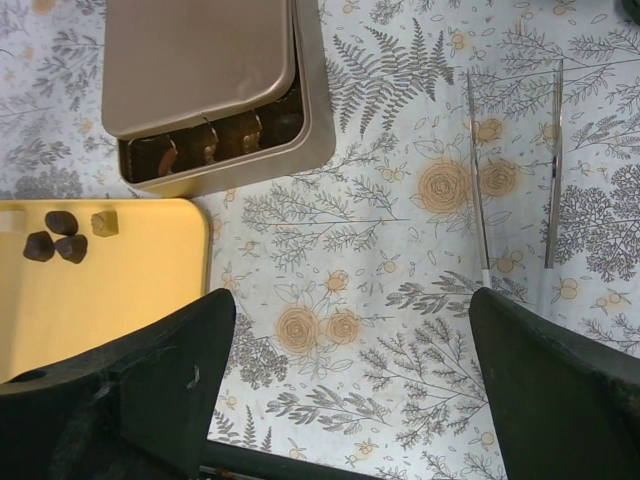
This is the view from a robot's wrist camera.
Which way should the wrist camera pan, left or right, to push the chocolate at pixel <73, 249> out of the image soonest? right
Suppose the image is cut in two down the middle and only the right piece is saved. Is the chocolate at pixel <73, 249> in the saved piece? no
